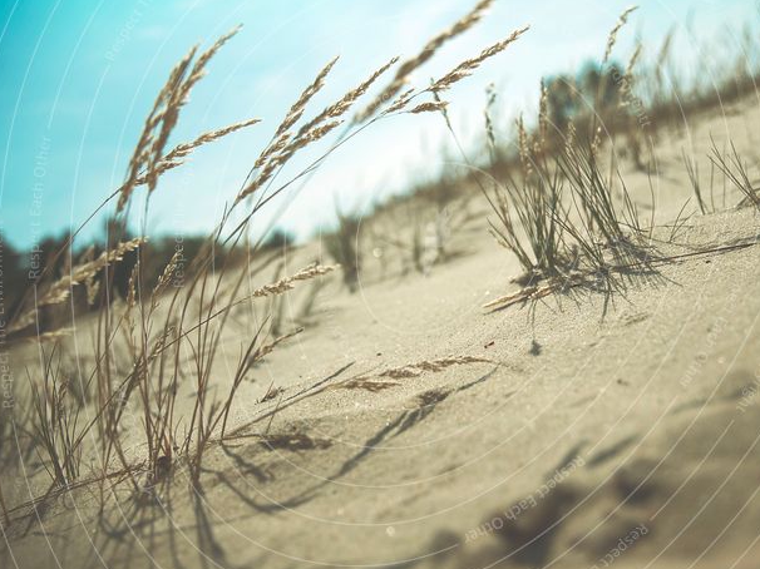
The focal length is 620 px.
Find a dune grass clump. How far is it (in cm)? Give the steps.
Location: (568, 209)
Opposite edges: (573, 287), (621, 14)
Apparent size = sqrt((621 - 573)^2 + (287 - 14)^2) = 277 px
Actual size ≈ 47.0 cm
Distance = focal length * actual size / apparent size = 620 * 47.0 / 277 = 105.2 cm
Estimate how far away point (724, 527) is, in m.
0.577
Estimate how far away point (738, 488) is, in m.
0.587
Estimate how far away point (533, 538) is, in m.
0.599
